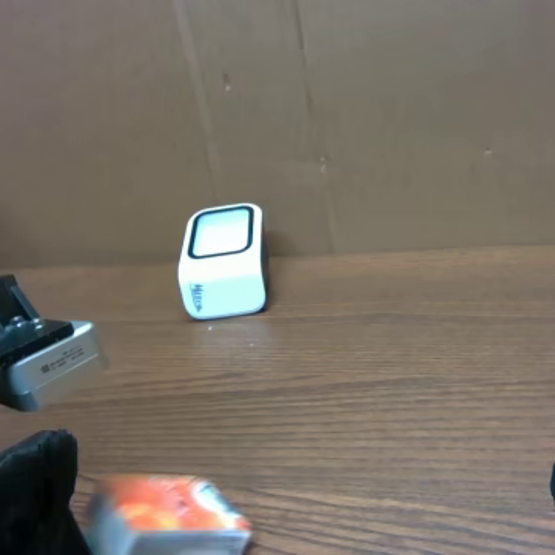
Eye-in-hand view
Euclidean distance to the orange box located at (x=171, y=503) from fingertips (cm) = 21.2
